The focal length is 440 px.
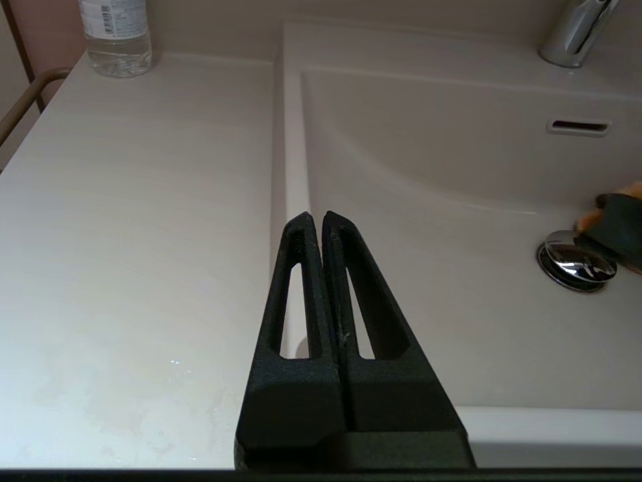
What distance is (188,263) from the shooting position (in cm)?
30.0

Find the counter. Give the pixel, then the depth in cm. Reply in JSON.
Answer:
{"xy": [118, 235], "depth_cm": 30.5}

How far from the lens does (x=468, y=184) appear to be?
19.39 inches

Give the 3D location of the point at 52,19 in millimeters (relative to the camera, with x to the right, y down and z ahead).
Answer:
(-314, -259, 477)

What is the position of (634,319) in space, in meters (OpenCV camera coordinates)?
(0.282, 0.072, 0.417)

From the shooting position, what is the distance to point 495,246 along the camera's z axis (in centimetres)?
46.2

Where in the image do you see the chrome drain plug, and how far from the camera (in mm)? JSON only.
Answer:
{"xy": [577, 264], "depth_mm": 443}

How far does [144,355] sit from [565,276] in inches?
15.42

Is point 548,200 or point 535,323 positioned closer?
point 535,323

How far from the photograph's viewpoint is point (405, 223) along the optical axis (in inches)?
17.83

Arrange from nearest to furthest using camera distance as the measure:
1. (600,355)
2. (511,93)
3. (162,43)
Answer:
(600,355) → (511,93) → (162,43)

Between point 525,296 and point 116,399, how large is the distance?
0.362 meters

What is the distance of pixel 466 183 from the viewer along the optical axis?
0.492 meters

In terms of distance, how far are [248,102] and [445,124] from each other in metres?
0.206

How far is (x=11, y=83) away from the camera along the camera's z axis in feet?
1.706

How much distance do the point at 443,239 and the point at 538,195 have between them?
0.138m

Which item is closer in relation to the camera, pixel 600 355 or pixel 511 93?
pixel 600 355

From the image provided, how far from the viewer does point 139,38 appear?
0.438 metres

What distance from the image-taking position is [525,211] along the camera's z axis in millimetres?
508
